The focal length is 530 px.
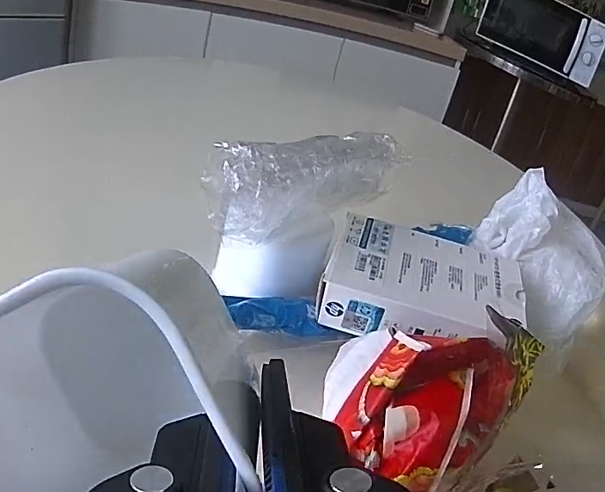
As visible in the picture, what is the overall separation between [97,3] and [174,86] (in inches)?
36.67

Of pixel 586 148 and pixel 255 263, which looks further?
pixel 586 148

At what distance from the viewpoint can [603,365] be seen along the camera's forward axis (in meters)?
0.340

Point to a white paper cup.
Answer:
(84, 364)

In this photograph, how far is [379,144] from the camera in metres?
0.327

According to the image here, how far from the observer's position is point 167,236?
0.343 m

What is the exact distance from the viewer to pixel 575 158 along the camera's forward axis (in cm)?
226.3

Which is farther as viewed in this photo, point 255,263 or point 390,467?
point 255,263

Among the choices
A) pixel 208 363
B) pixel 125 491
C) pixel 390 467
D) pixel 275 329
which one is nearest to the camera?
pixel 125 491

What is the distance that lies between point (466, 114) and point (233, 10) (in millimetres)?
1086

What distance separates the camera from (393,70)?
150.6 centimetres

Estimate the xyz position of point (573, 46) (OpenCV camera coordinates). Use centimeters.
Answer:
(86.6, -61.7, 143.0)

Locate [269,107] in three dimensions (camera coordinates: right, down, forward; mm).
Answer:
(-37, -161, 602)

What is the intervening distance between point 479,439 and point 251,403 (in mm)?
135

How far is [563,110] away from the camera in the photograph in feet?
6.943

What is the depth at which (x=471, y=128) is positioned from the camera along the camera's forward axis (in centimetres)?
206.8

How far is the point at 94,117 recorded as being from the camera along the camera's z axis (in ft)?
1.555

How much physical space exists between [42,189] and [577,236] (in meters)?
0.378
